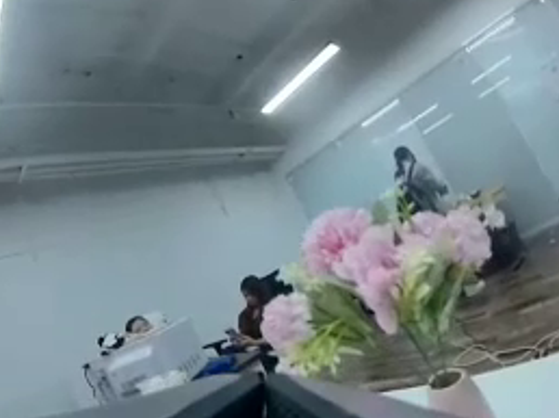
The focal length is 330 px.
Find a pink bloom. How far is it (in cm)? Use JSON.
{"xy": [334, 230], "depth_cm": 23.9}
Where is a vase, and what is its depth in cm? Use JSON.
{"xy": [453, 393], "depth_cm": 23.1}
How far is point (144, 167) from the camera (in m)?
3.917
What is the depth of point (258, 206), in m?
4.902
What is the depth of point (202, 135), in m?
4.588
